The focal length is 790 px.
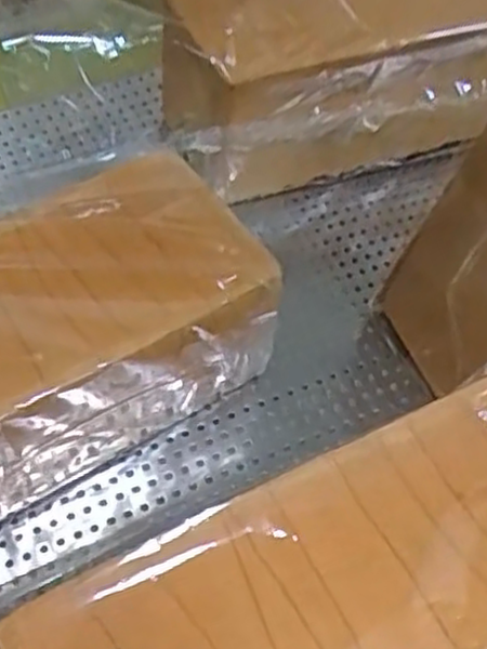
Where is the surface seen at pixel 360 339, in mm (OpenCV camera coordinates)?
(95, 15, 678)

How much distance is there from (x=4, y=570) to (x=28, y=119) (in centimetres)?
44.8

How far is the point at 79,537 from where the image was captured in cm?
54.6

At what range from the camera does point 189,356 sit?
0.52 m

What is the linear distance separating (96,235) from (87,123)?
0.31 m

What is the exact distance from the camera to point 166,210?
1.763 ft

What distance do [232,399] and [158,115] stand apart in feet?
1.11

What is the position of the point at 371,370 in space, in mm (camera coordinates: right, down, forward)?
(102, 40, 659)

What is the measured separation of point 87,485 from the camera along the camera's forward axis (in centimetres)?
56.3

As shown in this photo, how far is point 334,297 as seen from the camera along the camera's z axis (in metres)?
0.71

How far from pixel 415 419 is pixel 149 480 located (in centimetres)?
20.7

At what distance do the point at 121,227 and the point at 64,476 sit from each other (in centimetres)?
18.4

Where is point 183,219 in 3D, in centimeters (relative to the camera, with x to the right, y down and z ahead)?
(-4.1, -6.8, 53.6)

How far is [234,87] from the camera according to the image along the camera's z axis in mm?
628

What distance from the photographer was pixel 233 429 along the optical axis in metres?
0.60

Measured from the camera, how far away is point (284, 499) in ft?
1.41

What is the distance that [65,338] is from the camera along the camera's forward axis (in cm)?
48.1
